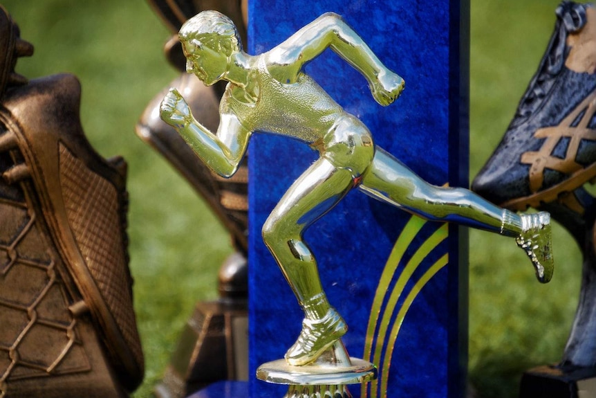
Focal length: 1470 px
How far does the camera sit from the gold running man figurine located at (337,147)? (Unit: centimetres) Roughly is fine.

The gold running man figurine located at (337,147) sits about 43 centimetres away.

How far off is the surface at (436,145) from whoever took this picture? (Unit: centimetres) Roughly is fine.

The camera is 47 centimetres from the surface at (436,145).

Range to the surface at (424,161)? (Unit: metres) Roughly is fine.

Close to 0.47 metres.

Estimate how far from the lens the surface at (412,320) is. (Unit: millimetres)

That's 471 millimetres.

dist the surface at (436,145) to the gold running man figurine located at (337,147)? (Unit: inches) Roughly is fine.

Looks like 2 inches.

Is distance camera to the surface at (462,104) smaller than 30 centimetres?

No

